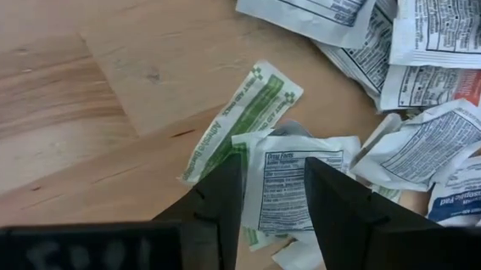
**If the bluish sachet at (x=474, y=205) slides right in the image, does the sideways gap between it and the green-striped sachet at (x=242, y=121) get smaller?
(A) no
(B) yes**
A

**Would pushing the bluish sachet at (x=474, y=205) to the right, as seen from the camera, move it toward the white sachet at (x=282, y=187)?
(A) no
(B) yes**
A

